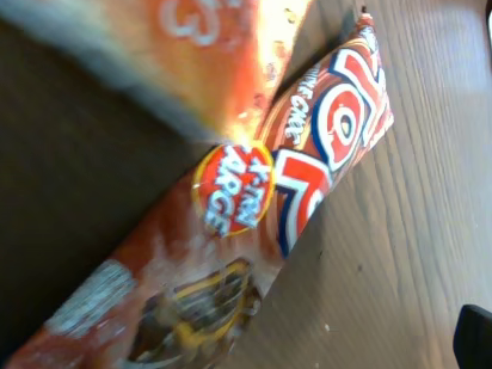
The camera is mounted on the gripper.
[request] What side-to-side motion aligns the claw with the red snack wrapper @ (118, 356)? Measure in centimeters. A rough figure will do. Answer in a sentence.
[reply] Measured sideways from the fingers, the position of the red snack wrapper @ (118, 356) is 3 cm to the left.
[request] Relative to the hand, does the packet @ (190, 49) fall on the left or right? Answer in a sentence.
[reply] The lateral correction needed for the packet @ (190, 49) is to the left.
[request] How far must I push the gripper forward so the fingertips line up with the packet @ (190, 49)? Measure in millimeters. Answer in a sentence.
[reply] Looking down the gripper's axis, the fingertips are behind the packet @ (190, 49) by 16 mm.
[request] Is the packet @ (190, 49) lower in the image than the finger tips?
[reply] No.
